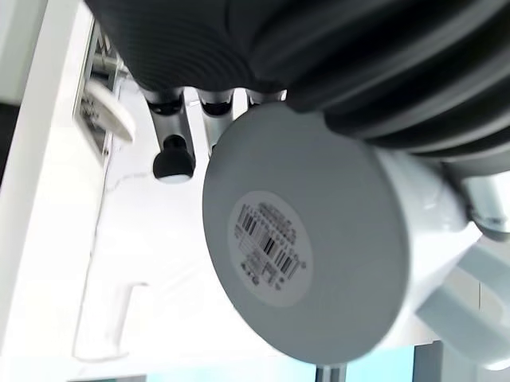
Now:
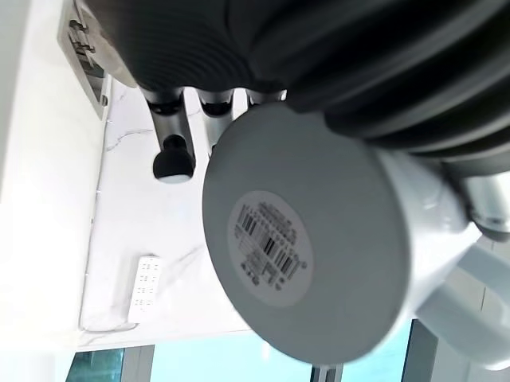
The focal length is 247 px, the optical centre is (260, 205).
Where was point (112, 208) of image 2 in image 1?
[108, 242]
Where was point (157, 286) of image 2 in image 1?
[147, 314]
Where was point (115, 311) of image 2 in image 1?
[108, 340]
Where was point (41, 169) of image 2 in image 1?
[55, 207]
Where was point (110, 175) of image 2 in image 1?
[107, 213]
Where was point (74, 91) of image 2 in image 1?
[81, 149]
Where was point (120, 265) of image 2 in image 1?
[113, 294]
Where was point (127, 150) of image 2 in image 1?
[122, 192]
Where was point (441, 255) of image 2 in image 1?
on the gripper
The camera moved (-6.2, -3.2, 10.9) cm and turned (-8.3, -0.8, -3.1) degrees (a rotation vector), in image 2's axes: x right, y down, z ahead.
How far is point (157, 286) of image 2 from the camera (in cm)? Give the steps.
Same point in image 1: (147, 314)
Lens distortion: small
Without the rotation = (147, 314) rotated by (8.3, 0.8, 3.1) degrees = (152, 267)
Disparity in y = 267 − 286 = -19 px
Pixels from centre = 267 − 205 = 62 px
Depth = (focal length × move down − pixels from centre × move ahead) / disparity = (247 × (-3.2) − 62 × 10.9) / (-19) = (-790.4 − 675.8) / (-19) = -1466.2 / (-19) = 77.2 cm
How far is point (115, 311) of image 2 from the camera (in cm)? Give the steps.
Same point in image 1: (108, 340)
Lens distortion: small
Without the rotation = (108, 340) rotated by (8.3, 0.8, 3.1) degrees = (116, 288)
Disparity in y = 288 − 311 = -23 px
Pixels from centre = 288 − 205 = 83 px
Depth = (focal length × move down − pixels from centre × move ahead) / disparity = (247 × (-3.2) − 83 × 10.9) / (-23) = (-790.4 − 904.7) / (-23) = -1695.1 / (-23) = 73.7 cm
